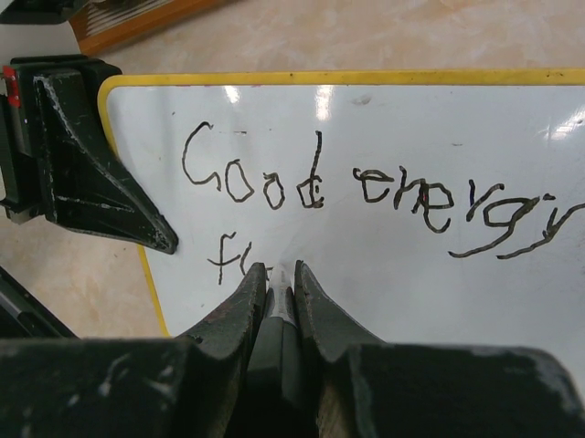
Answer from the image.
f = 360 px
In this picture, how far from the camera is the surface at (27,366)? roughly 3.5 centimeters
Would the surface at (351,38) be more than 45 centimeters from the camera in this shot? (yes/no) no
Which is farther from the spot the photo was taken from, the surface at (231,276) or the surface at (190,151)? the surface at (231,276)
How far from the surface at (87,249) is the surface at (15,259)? roughly 10.2 centimeters
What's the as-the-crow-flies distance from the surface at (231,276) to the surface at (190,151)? roughly 8.5 centimeters
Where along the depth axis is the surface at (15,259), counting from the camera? roughly 40.7 centimeters
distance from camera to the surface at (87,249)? roughly 38.2 centimeters
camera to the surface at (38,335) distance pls roughly 36.1 centimeters
